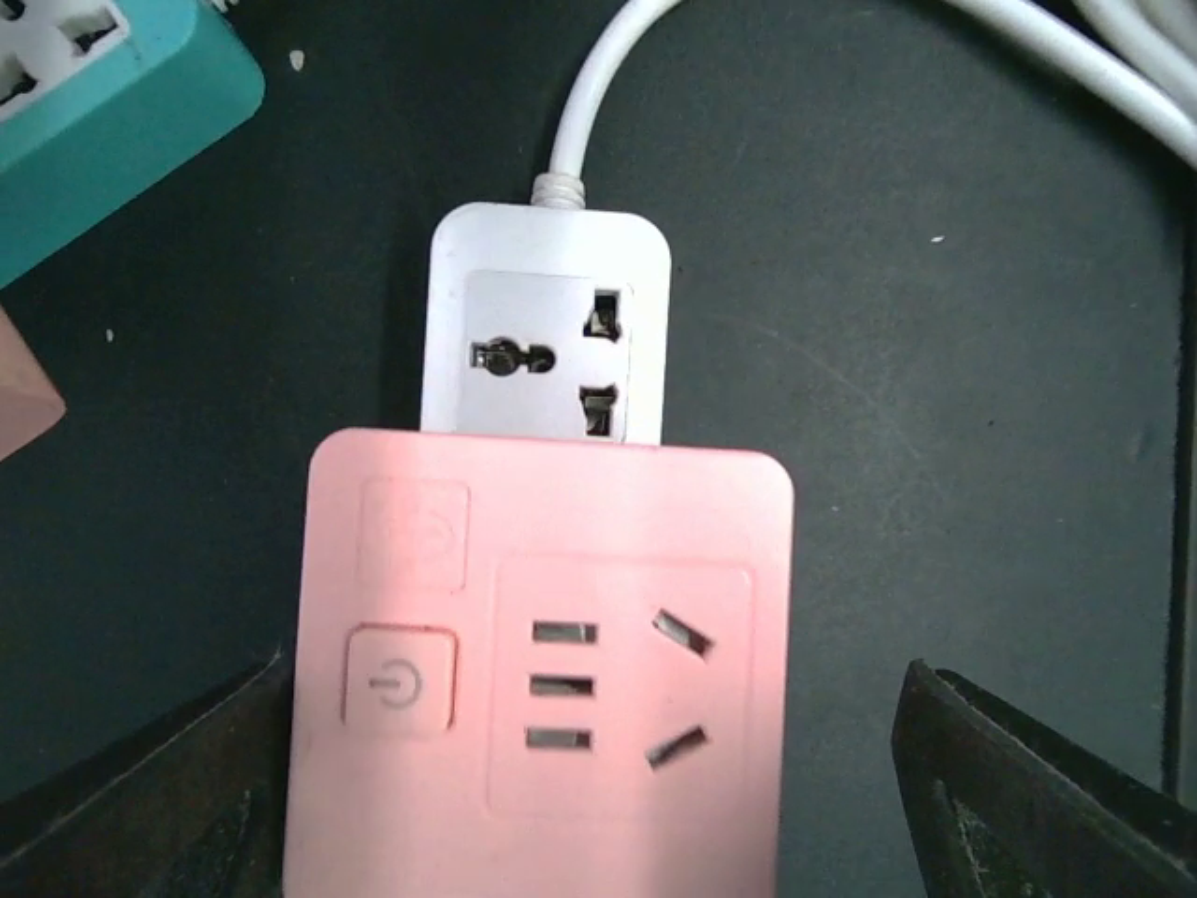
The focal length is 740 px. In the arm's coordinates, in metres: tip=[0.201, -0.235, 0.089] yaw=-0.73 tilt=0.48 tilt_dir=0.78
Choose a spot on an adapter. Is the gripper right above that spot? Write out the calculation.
Adapter: pixel (543, 668)
Spot straight below the gripper: (606, 707)
Error right in the picture ≈ -0.007 m
Error up in the picture ≈ 0.007 m
Picture right, in the arm's axes = (cos(yaw), sin(yaw)) = (cos(-0.73), sin(-0.73)) = (0.745, -0.667)
Picture up, in the arm's axes = (-sin(yaw), cos(yaw)) = (0.667, 0.745)
Move = error right × picture right + error up × picture up = -0.007 × (0.745, -0.667) + 0.007 × (0.667, 0.745) = (-0.001, 0.010) m
New position = tip + move = (0.201, -0.235) + (-0.001, 0.010) = (0.200, -0.225) m
Distance to move = √((-0.001)² + 0.010²) = 0.010 m
Lined up (within 0.02 m)? 0.010 < 0.02, so yes
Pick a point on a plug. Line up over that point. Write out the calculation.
Plug: pixel (547, 298)
Spot straight below the gripper: (606, 707)
Error right in the picture ≈ -0.011 m
Error up in the picture ≈ 0.066 m
Picture right, in the arm's axes = (cos(yaw), sin(yaw)) = (cos(-0.73), sin(-0.73)) = (0.745, -0.667)
Picture up, in the arm's axes = (-sin(yaw), cos(yaw)) = (0.667, 0.745)
Move = error right × picture right + error up × picture up = -0.011 × (0.745, -0.667) + 0.066 × (0.667, 0.745) = (0.036, 0.057) m
New position = tip + move = (0.201, -0.235) + (0.036, 0.057) = (0.237, -0.178) m
Distance to move = √(0.036² + 0.057²) = 0.067 m
Lined up before the move (within 0.02 m)? 0.067 ≥ 0.02, so no
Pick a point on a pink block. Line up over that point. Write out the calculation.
Pink block: pixel (30, 403)
Spot straight below the gripper: (606, 707)
Error right in the picture ≈ -0.098 m
Error up in the picture ≈ 0.042 m
Picture right, in the arm's axes = (cos(yaw), sin(yaw)) = (cos(-0.73), sin(-0.73)) = (0.745, -0.667)
Picture up, in the arm's axes = (-sin(yaw), cos(yaw)) = (0.667, 0.745)
Move = error right × picture right + error up × picture up = -0.098 × (0.745, -0.667) + 0.042 × (0.667, 0.745) = (-0.045, 0.097) m
New position = tip + move = (0.201, -0.235) + (-0.045, 0.097) = (0.156, -0.138) m
Distance to move = √((-0.045)² + 0.097²) = 0.107 m
Lined up before the move (within 0.02 m)? 0.107 ≥ 0.02, so no
